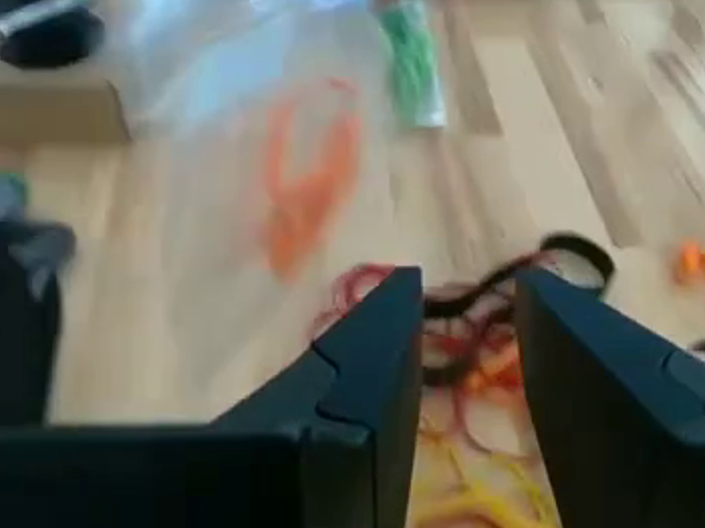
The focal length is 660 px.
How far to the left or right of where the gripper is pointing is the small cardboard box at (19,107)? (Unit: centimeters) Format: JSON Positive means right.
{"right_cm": -26.1}
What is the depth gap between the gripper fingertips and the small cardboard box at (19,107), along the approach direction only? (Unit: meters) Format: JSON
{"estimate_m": 0.303}
